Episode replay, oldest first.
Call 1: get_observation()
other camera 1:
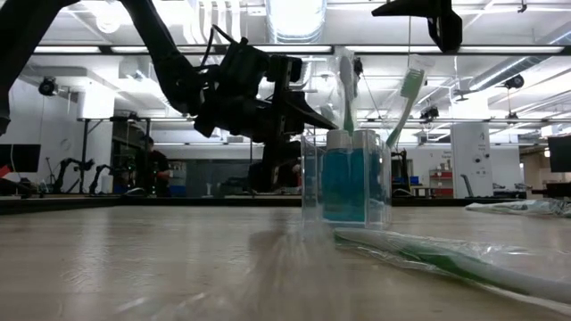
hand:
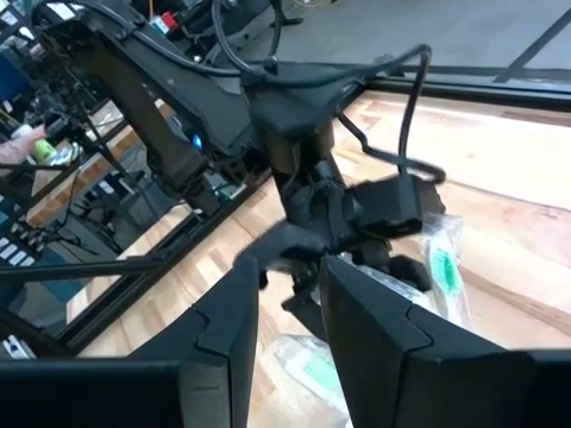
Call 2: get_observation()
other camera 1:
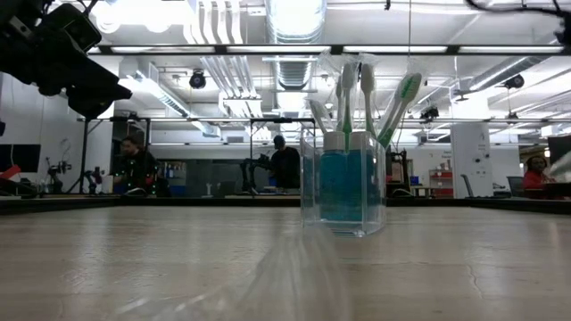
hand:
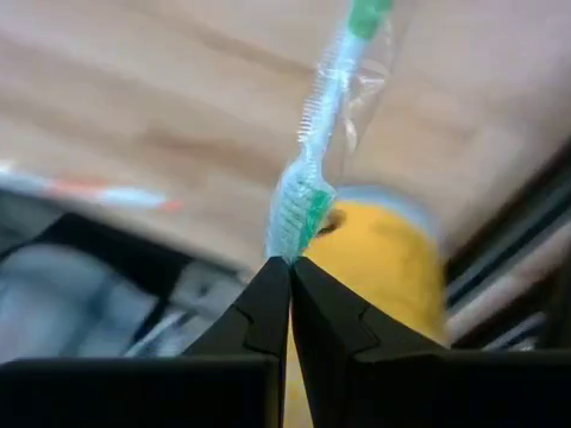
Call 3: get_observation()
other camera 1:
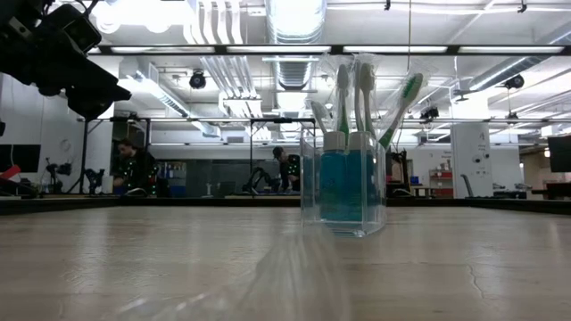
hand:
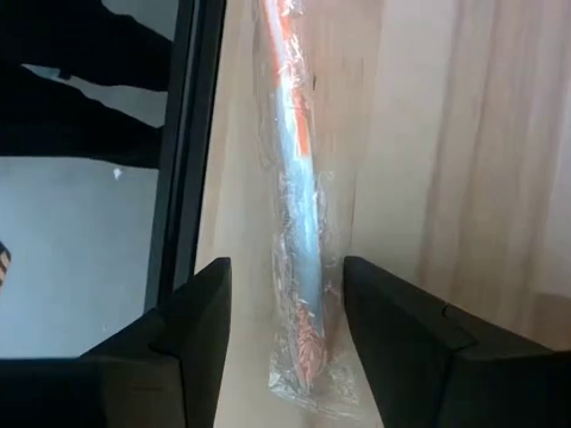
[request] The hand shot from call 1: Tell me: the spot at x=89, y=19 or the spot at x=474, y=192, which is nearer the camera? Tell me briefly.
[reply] the spot at x=89, y=19
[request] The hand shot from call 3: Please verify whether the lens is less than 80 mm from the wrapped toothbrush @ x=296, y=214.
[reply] No
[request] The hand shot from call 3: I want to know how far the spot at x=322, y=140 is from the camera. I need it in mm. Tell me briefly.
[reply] Depth: 109 mm.
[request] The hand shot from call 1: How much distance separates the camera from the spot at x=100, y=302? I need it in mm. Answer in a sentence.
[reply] The spot at x=100, y=302 sits about 674 mm away.
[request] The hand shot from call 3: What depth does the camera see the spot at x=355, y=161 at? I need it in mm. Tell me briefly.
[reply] About 106 mm.
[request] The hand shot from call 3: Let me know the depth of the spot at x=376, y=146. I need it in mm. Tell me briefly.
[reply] Around 104 mm.
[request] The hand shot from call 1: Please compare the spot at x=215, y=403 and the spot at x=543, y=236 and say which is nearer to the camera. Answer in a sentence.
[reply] The spot at x=215, y=403 is closer to the camera.
